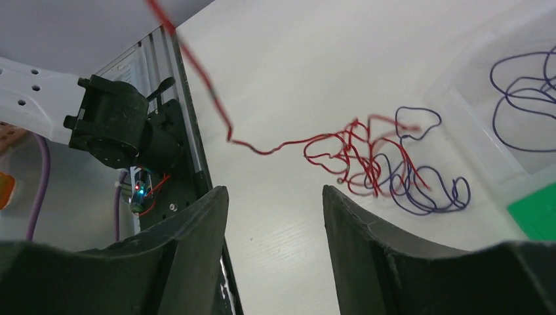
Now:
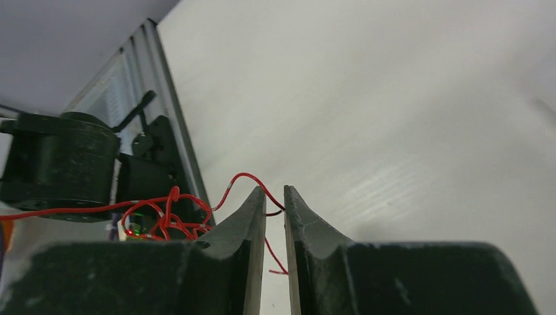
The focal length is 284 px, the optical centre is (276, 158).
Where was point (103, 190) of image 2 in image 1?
[138, 140]
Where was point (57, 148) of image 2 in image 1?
[111, 103]
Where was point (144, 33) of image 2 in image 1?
[162, 32]
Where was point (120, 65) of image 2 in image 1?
[138, 55]
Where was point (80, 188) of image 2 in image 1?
[124, 134]
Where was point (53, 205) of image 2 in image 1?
[102, 143]
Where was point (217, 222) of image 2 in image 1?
[213, 182]
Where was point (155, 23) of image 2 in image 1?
[173, 25]
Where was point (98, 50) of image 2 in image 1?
[119, 41]
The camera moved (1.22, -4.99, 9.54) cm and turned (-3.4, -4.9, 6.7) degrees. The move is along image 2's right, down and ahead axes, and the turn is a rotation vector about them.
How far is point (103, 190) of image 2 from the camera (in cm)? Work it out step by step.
In image 1: (138, 140)
Lens distortion: small
With the camera's turn undone = (138, 140) rotated by (3.4, 4.9, -6.7) degrees = (164, 138)
Disparity in x = 164 - 103 = 61 px
Pixels from centre = 164 - 276 = -112 px
Depth = (focal length * move right - pixels from centre * move ahead) / disparity = (284 * 1.22 - (-112) * 9.54) / 61 = (346.48 - (-1068.48)) / 61 = 1414.96 / 61 = 23.2 cm
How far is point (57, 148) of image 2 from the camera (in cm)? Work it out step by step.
In image 1: (111, 103)
Lens distortion: small
With the camera's turn undone = (111, 103) rotated by (3.4, 4.9, -6.7) degrees = (134, 106)
Disparity in x = 134 - 57 = 77 px
Pixels from centre = 134 - 276 = -142 px
Depth = (focal length * move right - pixels from centre * move ahead) / disparity = (284 * 1.22 - (-142) * 9.54) / 77 = (346.48 - (-1354.68)) / 77 = 1701.16 / 77 = 22.1 cm
